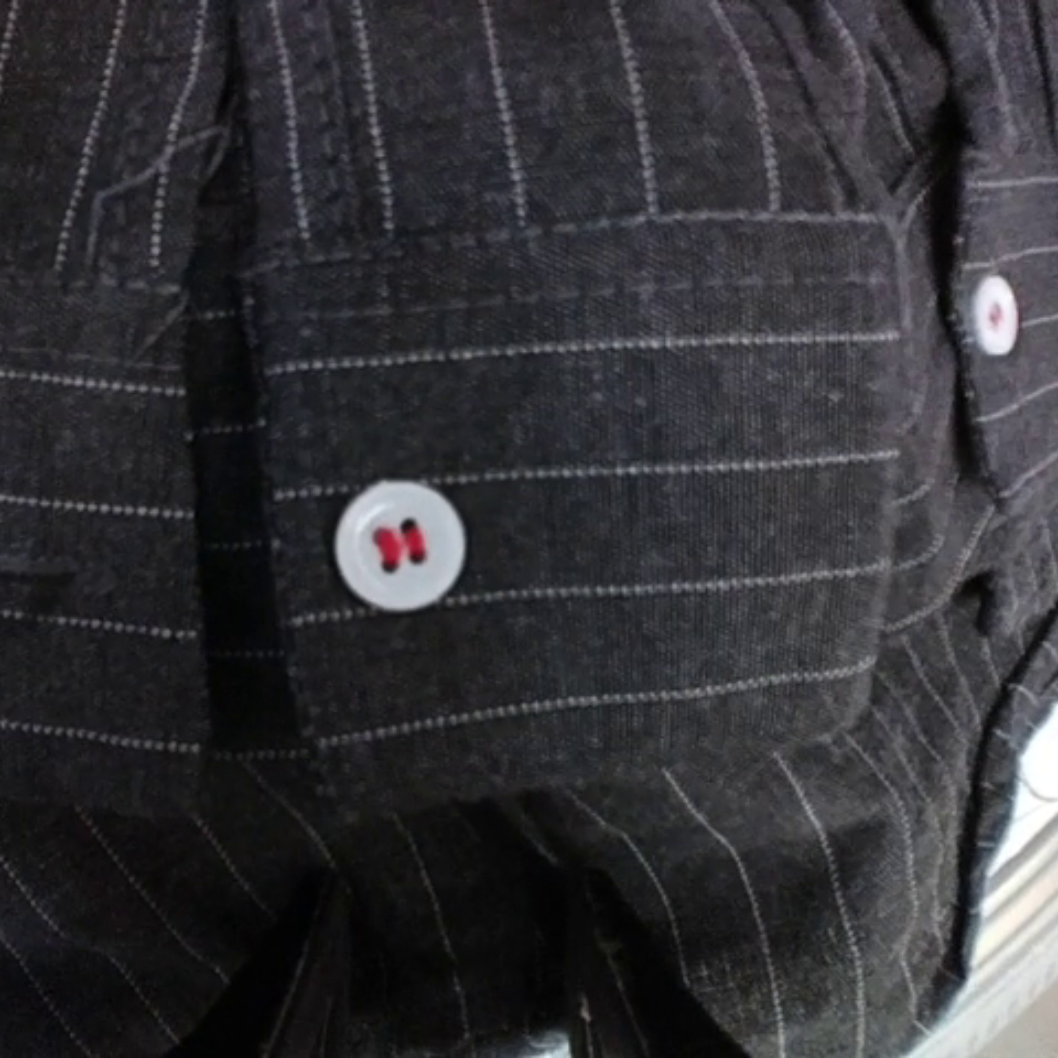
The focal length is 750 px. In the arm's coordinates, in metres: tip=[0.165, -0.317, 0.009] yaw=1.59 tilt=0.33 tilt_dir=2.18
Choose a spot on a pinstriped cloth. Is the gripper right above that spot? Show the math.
Pinstriped cloth: at (131, 281)
Going straight down, the gripper lands at: (456, 899)
Offset right in the picture: about -0.031 m
Offset up in the picture: about 0.080 m
Picture right, in the arm's axes = (cos(yaw), sin(yaw)) = (cos(1.59), sin(1.59)) = (-0.019, 1.000)
Picture up, in the arm's axes = (-sin(yaw), cos(yaw)) = (-1.000, -0.019)
Move = offset right * picture right + offset up * picture up = -0.031 * (-0.019, 1.000) + 0.080 * (-1.000, -0.019) = (-0.079, -0.033) m
New position = tip + move = (0.165, -0.317) + (-0.079, -0.033) = (0.086, -0.350) m
Length of the move = sqrt((-0.079)^2 + (-0.033)^2) = 0.086 m
Lined up (within 0.02 m)? 0.086 >= 0.02, so no
